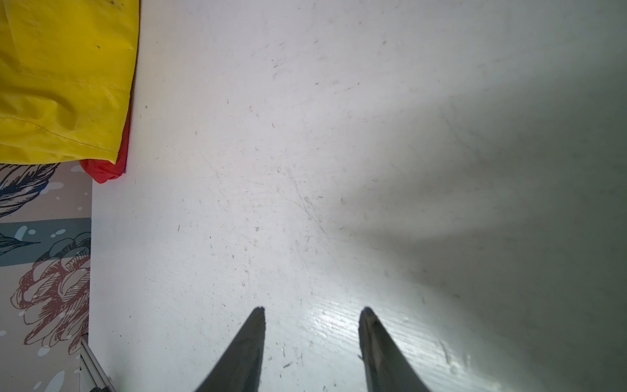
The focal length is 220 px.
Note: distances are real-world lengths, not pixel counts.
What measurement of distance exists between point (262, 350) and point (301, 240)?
0.238ft

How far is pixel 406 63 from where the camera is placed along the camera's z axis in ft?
0.38

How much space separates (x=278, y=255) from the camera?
167mm

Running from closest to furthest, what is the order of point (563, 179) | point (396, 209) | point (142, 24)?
point (563, 179) → point (396, 209) → point (142, 24)

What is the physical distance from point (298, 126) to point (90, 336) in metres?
0.68

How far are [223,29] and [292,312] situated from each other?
0.813ft

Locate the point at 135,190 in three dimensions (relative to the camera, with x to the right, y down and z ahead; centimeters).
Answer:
(-28.2, -0.3, 34.8)

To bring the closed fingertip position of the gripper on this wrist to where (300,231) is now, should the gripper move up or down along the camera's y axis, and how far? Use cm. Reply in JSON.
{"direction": "up", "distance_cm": 2.5}

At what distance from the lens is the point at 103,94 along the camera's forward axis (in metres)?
0.33

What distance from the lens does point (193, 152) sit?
0.24m

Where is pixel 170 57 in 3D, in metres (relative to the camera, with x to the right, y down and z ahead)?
(-0.182, -0.163, 0.281)

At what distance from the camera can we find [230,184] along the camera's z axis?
0.670 ft

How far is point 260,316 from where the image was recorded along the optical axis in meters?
0.09

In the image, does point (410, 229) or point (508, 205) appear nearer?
point (508, 205)

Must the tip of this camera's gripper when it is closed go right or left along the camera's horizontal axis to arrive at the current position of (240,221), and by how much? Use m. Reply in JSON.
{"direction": "left", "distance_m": 0.062}

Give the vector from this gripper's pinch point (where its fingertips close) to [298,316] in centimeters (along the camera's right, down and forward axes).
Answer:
(-0.9, 3.1, 6.1)

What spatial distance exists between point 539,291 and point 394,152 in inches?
3.13

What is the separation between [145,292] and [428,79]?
1.331 ft

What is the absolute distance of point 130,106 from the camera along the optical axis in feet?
1.20

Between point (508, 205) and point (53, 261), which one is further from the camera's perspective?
point (53, 261)

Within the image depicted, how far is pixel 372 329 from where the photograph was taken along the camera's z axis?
0.08 m

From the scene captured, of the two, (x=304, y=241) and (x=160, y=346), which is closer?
(x=304, y=241)

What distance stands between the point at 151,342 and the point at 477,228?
0.40 meters

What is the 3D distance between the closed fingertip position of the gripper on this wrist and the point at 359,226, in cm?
5.6

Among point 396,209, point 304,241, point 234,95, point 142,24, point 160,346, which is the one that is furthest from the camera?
point 142,24

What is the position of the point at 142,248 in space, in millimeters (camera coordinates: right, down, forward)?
(-251, 77, 324)

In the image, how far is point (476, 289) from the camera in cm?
9.8
